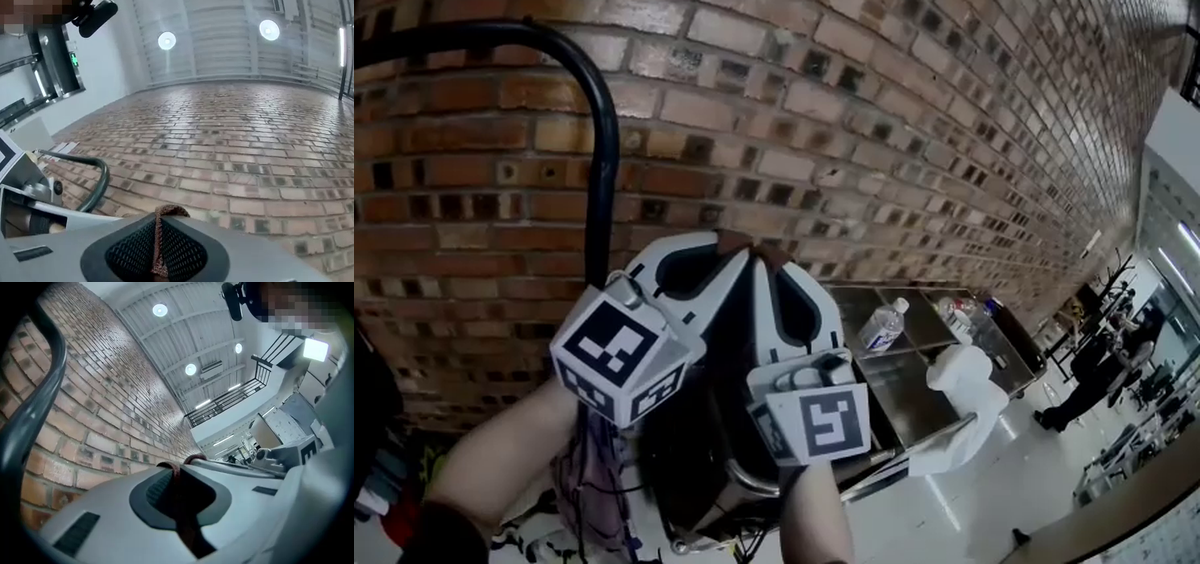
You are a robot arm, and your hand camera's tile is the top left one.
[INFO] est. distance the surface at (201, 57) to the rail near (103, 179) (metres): 4.55
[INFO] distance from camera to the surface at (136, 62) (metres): 3.78
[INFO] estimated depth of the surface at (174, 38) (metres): 2.91
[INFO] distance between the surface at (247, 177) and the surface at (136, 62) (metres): 4.77
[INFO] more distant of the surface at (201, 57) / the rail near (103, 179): surface at (201, 57)
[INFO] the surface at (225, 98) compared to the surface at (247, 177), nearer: surface at (247, 177)
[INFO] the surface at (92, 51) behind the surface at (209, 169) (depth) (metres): 1.77
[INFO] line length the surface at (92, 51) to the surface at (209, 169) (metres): 3.72
